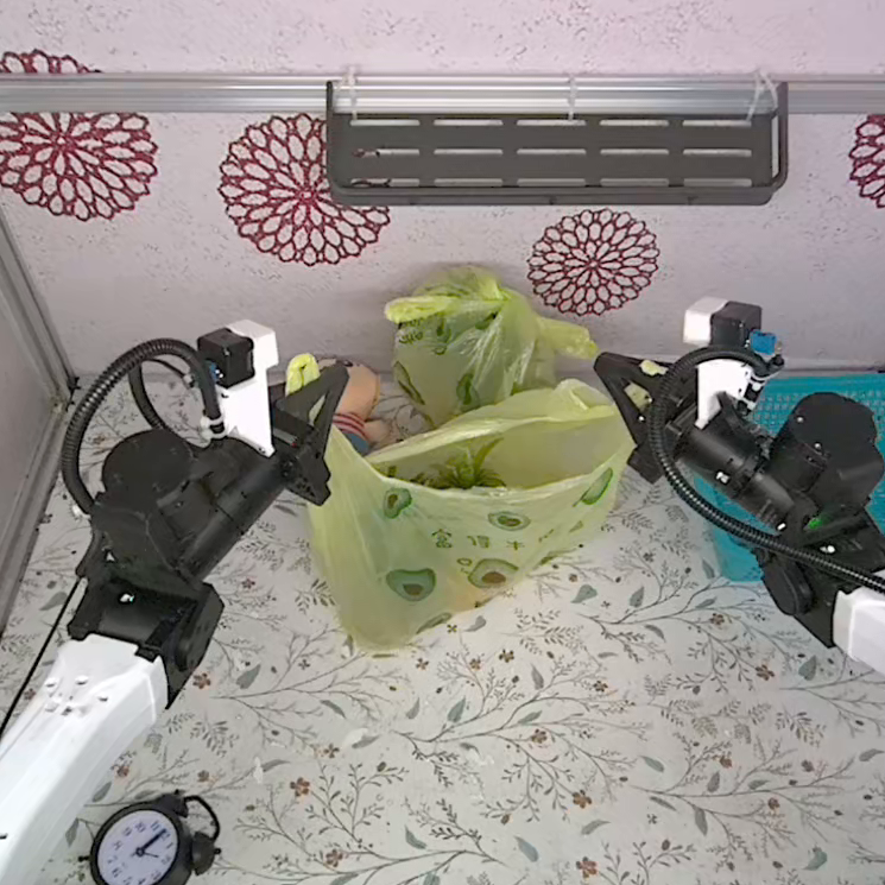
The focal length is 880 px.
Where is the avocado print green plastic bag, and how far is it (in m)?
(467, 341), 0.968 m
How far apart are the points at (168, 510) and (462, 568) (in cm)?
41.6
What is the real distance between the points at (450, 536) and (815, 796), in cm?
44.4
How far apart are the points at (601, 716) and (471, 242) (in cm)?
59.5
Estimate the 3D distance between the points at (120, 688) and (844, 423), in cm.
49.6
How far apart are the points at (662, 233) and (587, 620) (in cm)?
49.5
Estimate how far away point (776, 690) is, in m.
0.945
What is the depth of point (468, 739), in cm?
91.4
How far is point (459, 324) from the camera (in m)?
0.996
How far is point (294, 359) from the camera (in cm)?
66.2
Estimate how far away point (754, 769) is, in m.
0.894
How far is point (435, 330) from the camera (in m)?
1.007
